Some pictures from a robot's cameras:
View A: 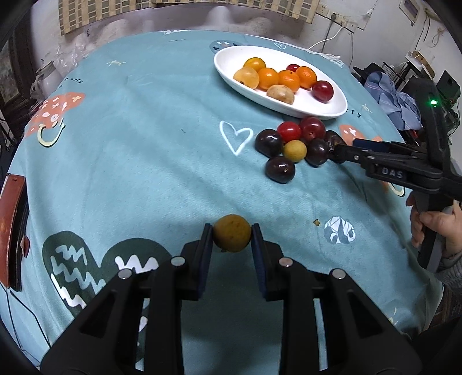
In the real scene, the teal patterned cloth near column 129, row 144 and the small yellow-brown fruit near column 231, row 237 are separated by 15.4 centimeters, point to point.
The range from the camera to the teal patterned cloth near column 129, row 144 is 17.4 centimeters.
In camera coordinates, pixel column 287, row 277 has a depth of 6.8 centimeters.
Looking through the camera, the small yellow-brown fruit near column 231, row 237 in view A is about 10.4 centimeters away.
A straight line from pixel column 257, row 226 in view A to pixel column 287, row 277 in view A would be 4.9 centimeters long.
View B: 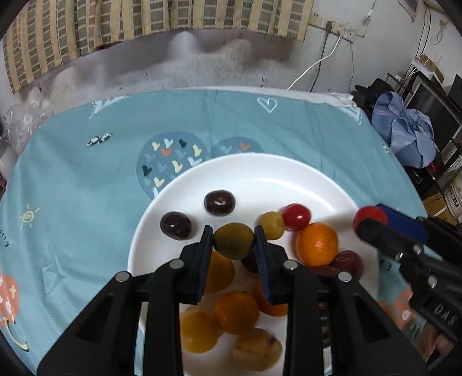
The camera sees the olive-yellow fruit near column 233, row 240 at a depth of 10.8 centimeters.
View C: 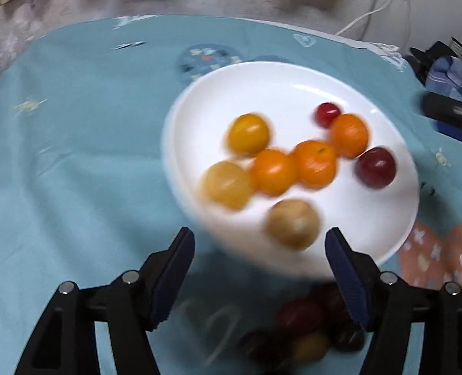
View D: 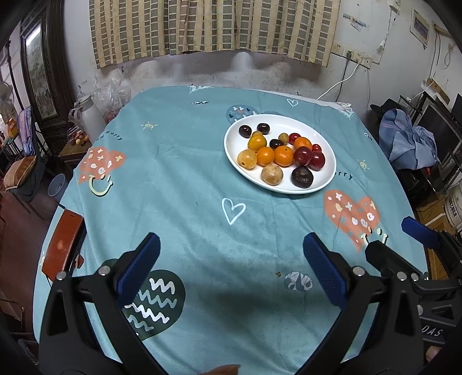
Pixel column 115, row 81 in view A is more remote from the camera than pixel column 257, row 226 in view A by 11.1 centimeters.
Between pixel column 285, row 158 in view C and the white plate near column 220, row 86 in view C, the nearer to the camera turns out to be pixel column 285, row 158 in view C.
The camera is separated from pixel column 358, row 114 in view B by 34.1 centimeters.
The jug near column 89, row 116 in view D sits 66.5 centimeters from the camera.
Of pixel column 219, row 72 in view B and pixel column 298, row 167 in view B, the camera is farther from pixel column 219, row 72 in view B.
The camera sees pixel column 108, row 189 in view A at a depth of 14.5 centimeters.
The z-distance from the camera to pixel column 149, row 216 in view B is 15.6 centimeters.
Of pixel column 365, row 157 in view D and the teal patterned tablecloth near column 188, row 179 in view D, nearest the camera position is the teal patterned tablecloth near column 188, row 179 in view D.
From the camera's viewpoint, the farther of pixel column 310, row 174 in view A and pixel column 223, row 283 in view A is pixel column 310, row 174 in view A.
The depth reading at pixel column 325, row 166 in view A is 20.4 centimeters.
